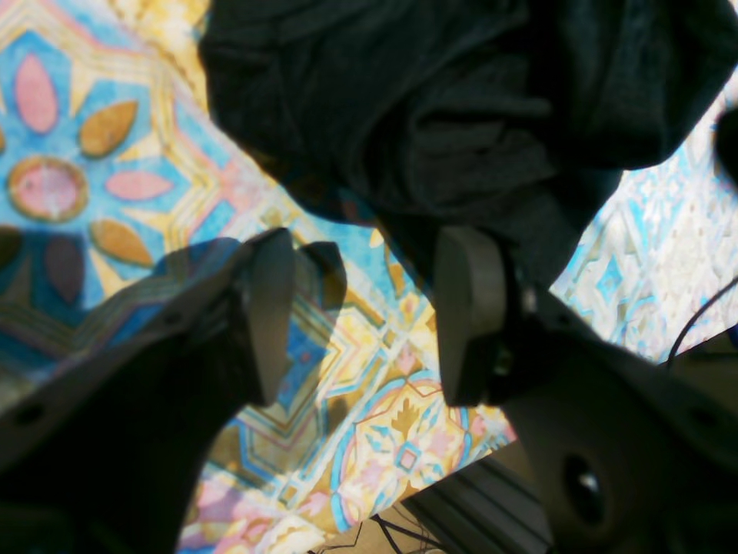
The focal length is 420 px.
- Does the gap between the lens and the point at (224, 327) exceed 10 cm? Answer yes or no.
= no
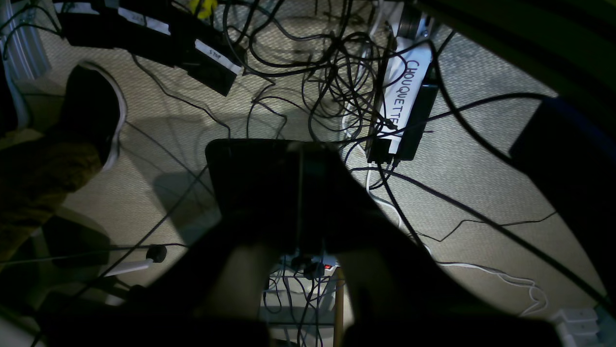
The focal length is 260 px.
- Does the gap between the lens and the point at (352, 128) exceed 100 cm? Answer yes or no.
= no
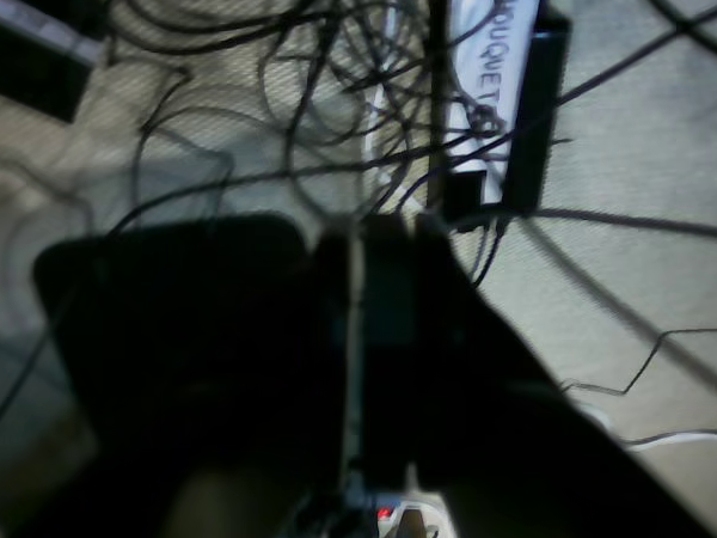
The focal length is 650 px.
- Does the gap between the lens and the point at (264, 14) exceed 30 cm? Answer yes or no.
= yes
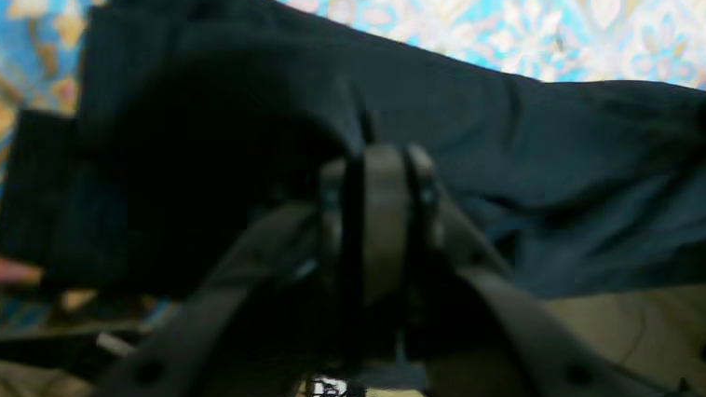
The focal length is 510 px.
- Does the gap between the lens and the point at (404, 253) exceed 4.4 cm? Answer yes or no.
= yes
